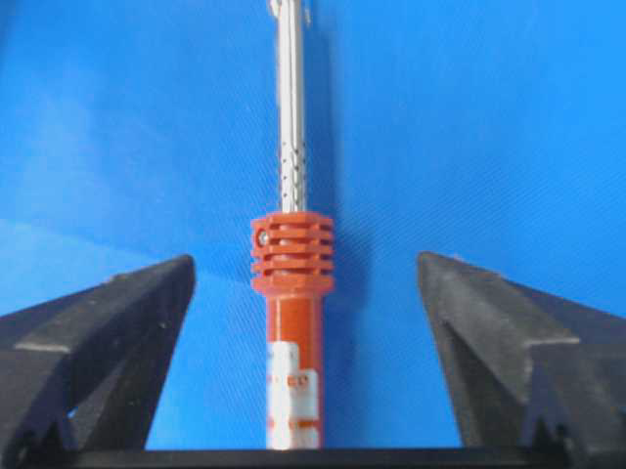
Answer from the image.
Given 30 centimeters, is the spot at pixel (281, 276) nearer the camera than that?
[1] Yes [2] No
[1]
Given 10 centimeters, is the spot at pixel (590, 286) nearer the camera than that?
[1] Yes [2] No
[2]
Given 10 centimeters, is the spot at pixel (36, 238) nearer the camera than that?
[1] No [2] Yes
[1]
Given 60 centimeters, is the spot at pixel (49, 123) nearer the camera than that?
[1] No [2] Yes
[2]
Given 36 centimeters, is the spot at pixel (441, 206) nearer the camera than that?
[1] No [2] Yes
[2]
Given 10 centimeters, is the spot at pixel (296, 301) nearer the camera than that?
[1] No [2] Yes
[1]
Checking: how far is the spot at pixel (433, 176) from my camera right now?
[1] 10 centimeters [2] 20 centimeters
[2]
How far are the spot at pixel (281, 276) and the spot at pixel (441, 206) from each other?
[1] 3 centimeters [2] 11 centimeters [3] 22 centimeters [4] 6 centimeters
[4]
